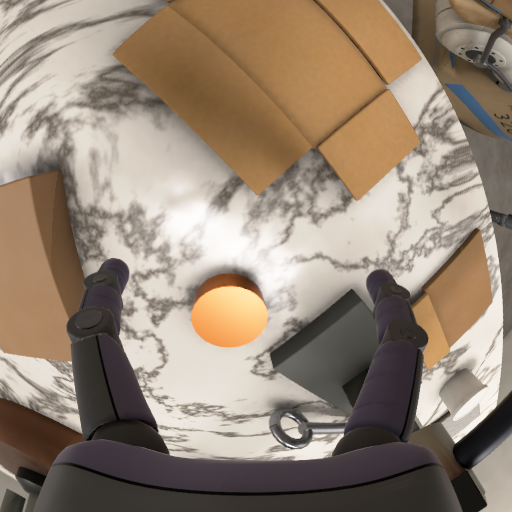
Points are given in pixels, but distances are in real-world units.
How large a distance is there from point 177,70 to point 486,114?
46.4cm

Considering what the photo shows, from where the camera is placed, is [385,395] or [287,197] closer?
[385,395]

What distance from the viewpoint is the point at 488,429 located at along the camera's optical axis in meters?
0.13

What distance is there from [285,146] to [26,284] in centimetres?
25.1

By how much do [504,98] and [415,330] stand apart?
0.40m

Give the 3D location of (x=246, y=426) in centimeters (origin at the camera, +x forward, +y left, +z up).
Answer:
(34.8, 1.5, -26.7)

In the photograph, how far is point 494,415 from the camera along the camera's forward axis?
131 millimetres

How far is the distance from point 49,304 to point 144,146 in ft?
0.53

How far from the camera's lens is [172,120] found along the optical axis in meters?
0.18

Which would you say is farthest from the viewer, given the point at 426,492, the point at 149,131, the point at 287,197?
the point at 287,197

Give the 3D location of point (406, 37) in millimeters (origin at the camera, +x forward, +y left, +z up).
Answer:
(155, -143, 207)

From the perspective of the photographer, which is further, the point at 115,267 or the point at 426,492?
the point at 115,267

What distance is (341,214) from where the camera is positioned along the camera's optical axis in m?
0.23

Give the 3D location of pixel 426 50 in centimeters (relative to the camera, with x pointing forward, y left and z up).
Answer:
(25.2, -26.5, 31.9)

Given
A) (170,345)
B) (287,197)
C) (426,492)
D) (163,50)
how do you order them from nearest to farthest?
(426,492) < (163,50) < (287,197) < (170,345)

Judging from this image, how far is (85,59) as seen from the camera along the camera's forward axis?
0.476 ft

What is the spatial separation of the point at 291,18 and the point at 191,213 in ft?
0.63

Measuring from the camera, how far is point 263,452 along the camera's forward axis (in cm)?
39.7

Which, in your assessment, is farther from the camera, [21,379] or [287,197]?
[21,379]

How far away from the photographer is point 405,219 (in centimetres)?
24.3

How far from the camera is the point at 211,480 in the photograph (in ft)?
0.10

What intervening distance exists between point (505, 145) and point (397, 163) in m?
1.96

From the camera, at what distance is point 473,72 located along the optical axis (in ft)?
0.65
